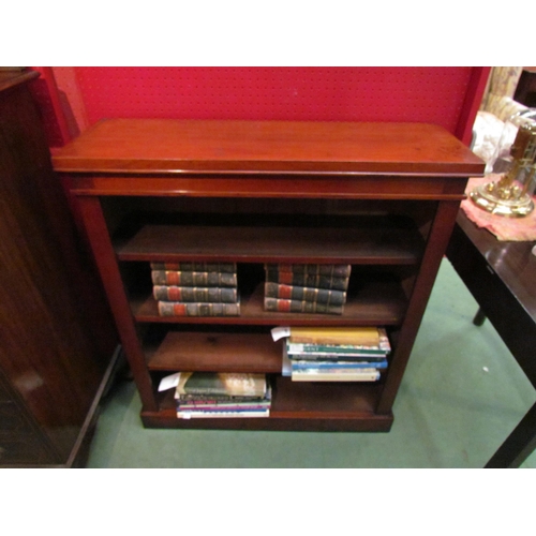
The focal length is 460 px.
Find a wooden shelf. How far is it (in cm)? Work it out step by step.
Position in the image: (277, 244)
Opposite edges: (116, 247), (420, 244)
Size in pixels = sqrt((420 - 116)^2 + (247 - 244)^2) = 304 px
Actual size ≈ 80.9 cm
Distance = focal length * actual size / size in pixels = 460 * 80.9 / 304 = 122.4 cm
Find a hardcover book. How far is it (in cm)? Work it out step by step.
Position in the image: (342, 337)
Opposite edges: (291, 333), (388, 339)
Size in pixels = sqrt((388 - 291)^2 + (339 - 333)^2) = 97 px
Actual size ≈ 29.0 cm
Distance = focal length * actual size / size in pixels = 460 * 29.0 / 97 = 137.5 cm
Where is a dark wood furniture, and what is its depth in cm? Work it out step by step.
Position in the image: (258, 225)
Opposite edges: (88, 235), (442, 251)
Size in pixels = sqrt((442 - 88)^2 + (251 - 235)^2) = 354 px
Actual size ≈ 94.1 cm
Distance = focal length * actual size / size in pixels = 460 * 94.1 / 354 = 122.3 cm
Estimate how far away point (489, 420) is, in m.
1.645
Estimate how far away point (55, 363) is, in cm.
132.3
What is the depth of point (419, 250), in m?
1.197
